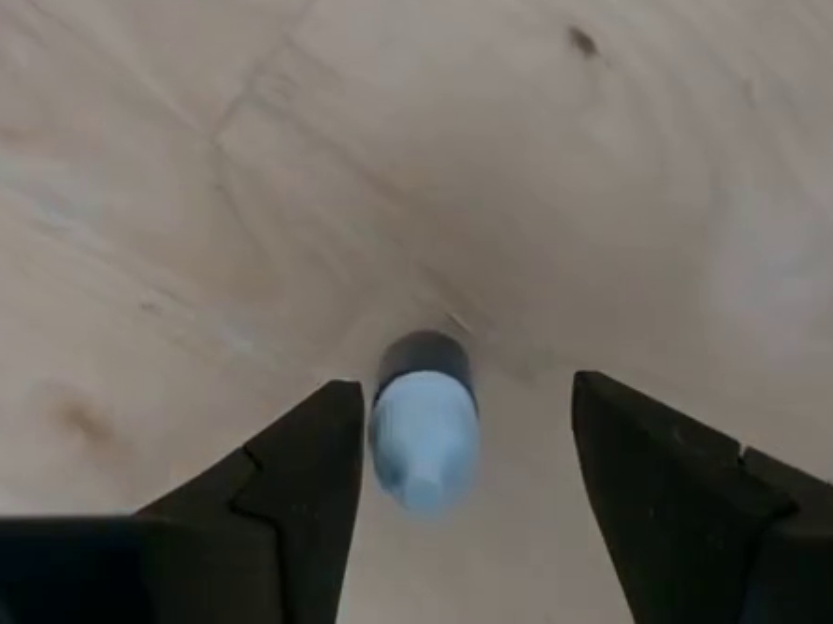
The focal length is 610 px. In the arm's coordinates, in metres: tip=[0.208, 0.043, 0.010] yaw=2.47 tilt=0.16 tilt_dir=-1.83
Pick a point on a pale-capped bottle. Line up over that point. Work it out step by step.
Pale-capped bottle: at (423, 428)
Spot straight below the gripper: (469, 394)
Error right in the image ~ -0.008 m
Error up in the image ~ 0.002 m
Image right, in the arm's axes = (cos(yaw), sin(yaw)) = (cos(2.47), sin(2.47)) = (-0.783, 0.622)
Image up, in the arm's axes = (-sin(yaw), cos(yaw)) = (-0.622, -0.783)
Move = error right * image right + error up * image up = -0.008 * (-0.783, 0.622) + 0.002 * (-0.622, -0.783) = (0.005, -0.007) m
New position = tip + move = (0.208, 0.043) + (0.005, -0.007) = (0.213, 0.036) m
Length of the move = sqrt(0.005**2 + (-0.007)**2) = 0.009 m
Lined up before moving (within 0.02 m)? 0.009 < 0.02, so yes
